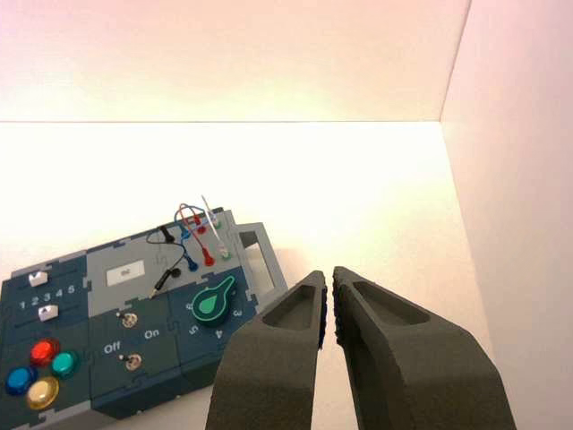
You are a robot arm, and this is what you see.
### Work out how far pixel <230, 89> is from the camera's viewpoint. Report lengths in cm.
Maybe 76.0 centimetres.

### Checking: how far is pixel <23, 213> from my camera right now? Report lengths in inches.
Around 28.1 inches.

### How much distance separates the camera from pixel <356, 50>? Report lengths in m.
0.674 metres from the camera.

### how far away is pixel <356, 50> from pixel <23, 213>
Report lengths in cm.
I'd say 67.4 centimetres.

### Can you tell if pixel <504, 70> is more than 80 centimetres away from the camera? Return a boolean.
False

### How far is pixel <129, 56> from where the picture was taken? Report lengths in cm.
Depth: 72.3 centimetres.

